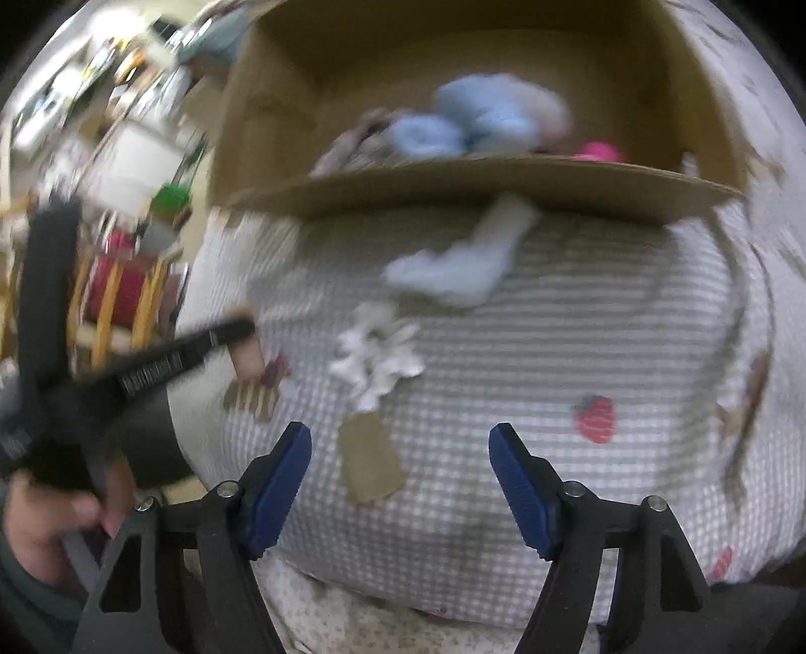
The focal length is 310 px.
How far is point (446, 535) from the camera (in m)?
0.133
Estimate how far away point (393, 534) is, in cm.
14.0
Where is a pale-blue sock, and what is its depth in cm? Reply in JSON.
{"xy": [463, 261], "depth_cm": 13.5}
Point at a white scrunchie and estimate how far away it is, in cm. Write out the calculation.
Location: (375, 357)
Edge pixels: (340, 380), (412, 321)
Apparent size = sqrt((412 - 340)^2 + (380 - 321)^2) = 93 px
Physical size ≈ 4.8 cm
Distance from the camera = focal length * physical size / apparent size = 310 * 4.8 / 93 = 16.0 cm
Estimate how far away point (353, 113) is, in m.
0.202
